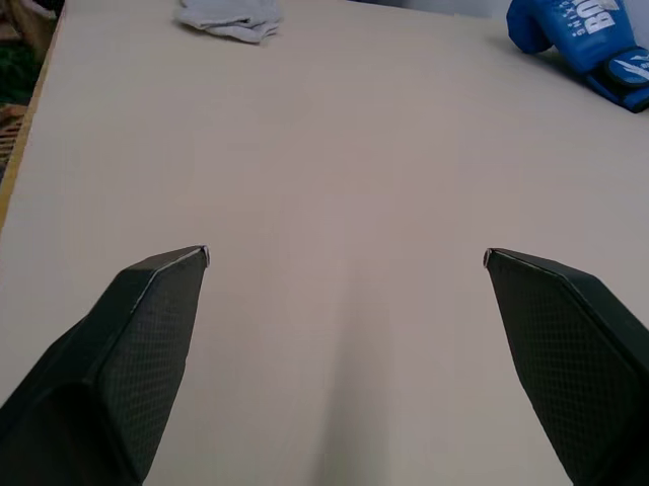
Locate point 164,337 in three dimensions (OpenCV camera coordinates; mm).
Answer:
(-30, 19, 74)

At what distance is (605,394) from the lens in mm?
60

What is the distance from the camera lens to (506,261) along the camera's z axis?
9.4cm

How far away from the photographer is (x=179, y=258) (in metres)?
0.084

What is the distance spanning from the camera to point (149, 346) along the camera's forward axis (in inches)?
2.66

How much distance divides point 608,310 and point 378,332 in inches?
4.66

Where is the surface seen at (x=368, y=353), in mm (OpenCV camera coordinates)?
(18, 49, 168)

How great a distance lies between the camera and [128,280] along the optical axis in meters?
0.071

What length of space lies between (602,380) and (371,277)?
141 mm

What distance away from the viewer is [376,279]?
0.654ft

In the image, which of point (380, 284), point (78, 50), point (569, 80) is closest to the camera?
point (380, 284)

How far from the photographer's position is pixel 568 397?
68 millimetres

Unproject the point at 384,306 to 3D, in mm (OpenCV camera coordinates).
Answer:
(28, 32, 188)

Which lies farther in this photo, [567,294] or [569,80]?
[569,80]

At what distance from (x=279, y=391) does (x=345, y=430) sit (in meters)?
0.028

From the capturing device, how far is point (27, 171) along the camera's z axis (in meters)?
0.224

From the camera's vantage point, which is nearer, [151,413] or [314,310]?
[151,413]

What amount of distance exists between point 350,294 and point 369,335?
0.077ft

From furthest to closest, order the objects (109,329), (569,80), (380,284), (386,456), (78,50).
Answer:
(569,80) → (78,50) → (380,284) → (386,456) → (109,329)

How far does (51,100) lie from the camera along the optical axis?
0.287 meters

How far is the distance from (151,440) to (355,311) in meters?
0.122

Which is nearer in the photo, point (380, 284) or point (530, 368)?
point (530, 368)
